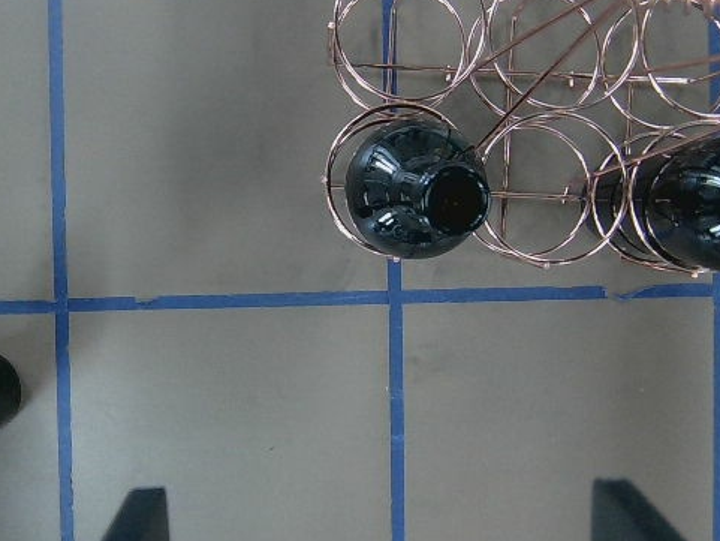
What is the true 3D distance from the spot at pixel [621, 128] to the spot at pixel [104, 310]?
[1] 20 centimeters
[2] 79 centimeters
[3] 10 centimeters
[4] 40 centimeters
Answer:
4
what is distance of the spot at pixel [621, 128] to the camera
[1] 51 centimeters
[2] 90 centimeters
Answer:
1
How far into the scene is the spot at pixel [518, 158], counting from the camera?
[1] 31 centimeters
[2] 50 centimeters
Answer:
2
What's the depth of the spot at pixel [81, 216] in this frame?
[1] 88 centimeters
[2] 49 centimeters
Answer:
2
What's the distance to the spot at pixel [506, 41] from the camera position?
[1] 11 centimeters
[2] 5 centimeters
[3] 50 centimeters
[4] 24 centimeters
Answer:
3
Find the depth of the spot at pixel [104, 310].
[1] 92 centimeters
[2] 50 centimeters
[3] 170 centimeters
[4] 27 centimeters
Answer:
2
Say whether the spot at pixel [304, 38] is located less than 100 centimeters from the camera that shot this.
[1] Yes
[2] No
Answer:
1
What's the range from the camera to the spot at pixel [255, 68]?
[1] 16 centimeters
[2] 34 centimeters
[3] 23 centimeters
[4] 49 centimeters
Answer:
4
